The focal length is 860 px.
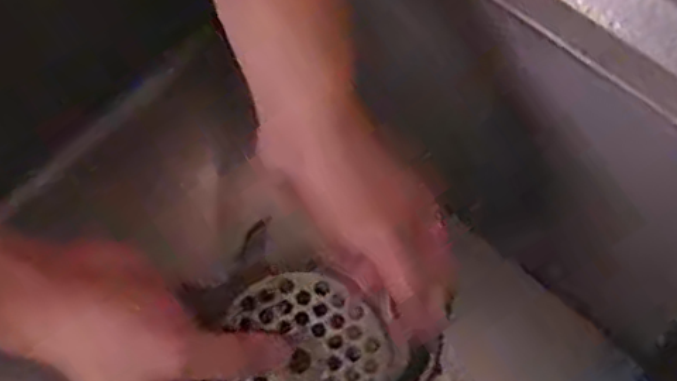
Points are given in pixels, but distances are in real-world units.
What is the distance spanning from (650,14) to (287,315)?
0.248 meters

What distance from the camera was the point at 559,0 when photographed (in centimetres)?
47.0

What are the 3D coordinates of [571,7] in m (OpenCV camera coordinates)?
(0.126, -0.099, 0.468)

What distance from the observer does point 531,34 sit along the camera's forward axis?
0.483 m

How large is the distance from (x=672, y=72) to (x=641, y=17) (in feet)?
0.109

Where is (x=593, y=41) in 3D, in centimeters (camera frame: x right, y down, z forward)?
(13.7, -8.0, 46.5)

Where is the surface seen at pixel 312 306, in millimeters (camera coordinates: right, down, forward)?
(-14, 61, 450)

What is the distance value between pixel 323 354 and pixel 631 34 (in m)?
0.234

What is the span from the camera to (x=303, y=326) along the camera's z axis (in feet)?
1.474

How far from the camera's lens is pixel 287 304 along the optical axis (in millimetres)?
450

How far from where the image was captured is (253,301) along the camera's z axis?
1.476 ft

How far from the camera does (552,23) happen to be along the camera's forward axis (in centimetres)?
47.3

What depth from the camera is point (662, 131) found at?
17.93 inches

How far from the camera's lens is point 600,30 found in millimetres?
463

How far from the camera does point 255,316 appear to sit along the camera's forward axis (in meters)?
0.448
